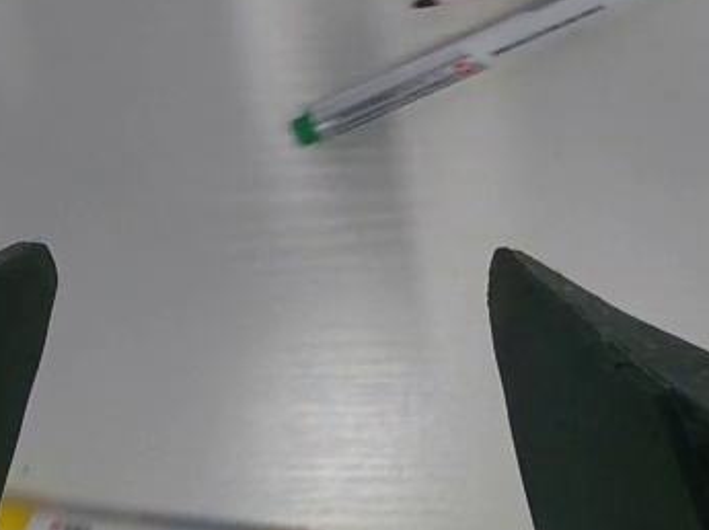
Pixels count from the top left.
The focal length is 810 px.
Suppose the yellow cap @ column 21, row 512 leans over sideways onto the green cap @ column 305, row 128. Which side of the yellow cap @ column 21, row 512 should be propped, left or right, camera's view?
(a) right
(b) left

(a) right

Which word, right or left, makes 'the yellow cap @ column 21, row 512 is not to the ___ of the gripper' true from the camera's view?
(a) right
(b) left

(a) right

